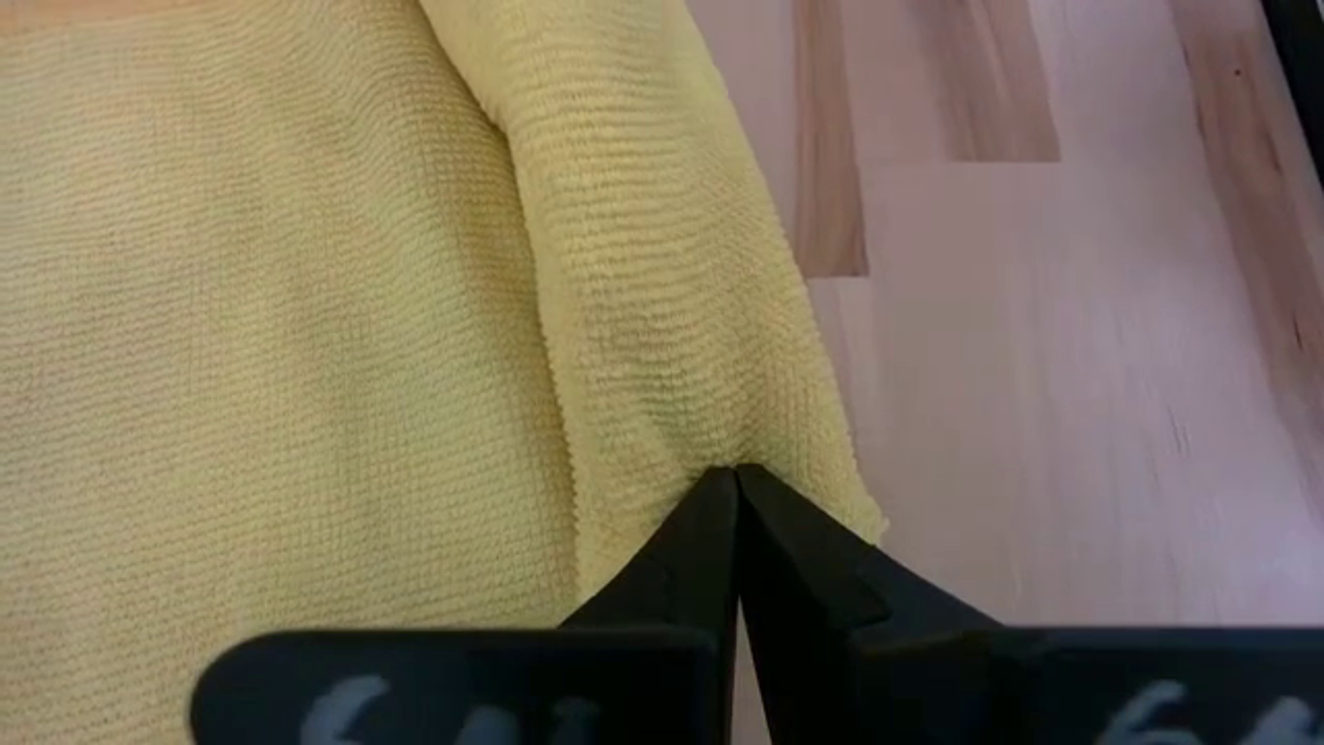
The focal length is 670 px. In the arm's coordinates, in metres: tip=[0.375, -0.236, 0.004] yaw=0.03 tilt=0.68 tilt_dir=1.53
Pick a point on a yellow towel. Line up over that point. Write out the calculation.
Yellow towel: pixel (714, 439)
Going straight down, the gripper lands at: (723, 503)
Error right in the image ≈ -0.003 m
Error up in the image ≈ 0.009 m
Image right, in the arm's axes = (cos(yaw), sin(yaw)) = (cos(0.03), sin(0.03)) = (1.000, 0.030)
Image up, in the arm's axes = (-sin(yaw), cos(yaw)) = (-0.030, 1.000)
Move = error right × image right + error up × image up = -0.003 × (1.000, 0.030) + 0.009 × (-0.030, 1.000) = (-0.003, 0.009) m
New position = tip + move = (0.375, -0.236) + (-0.003, 0.009) = (0.372, -0.227) m
Length of the move = √((-0.003)² + 0.009²) = 0.009 m
Lined up before moving (within 0.02 m)? 0.009 < 0.02, so yes
